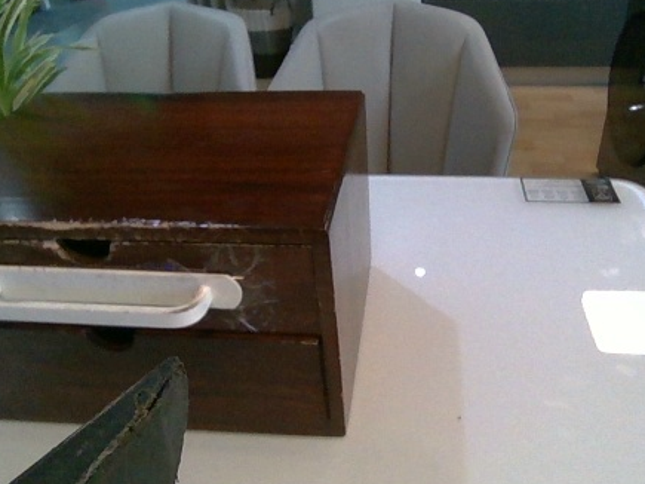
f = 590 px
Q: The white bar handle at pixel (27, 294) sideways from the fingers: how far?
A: Left: 10.1 inches.
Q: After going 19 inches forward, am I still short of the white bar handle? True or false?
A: False.
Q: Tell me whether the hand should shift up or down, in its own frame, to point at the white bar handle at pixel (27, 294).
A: Down.
